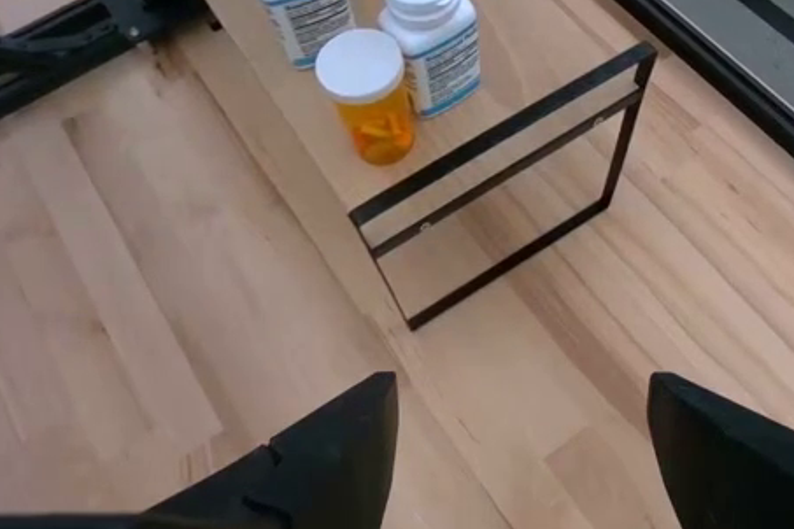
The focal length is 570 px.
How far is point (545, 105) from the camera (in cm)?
32.0
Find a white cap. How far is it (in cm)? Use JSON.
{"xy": [361, 55], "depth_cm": 29.5}
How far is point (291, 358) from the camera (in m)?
0.462
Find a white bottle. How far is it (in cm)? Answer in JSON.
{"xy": [428, 18], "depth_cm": 29.1}
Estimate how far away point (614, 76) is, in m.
0.327
